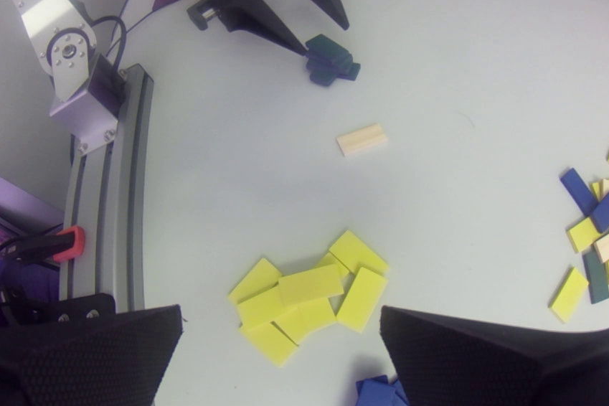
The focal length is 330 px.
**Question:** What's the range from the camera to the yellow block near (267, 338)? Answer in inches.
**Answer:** about 9 in

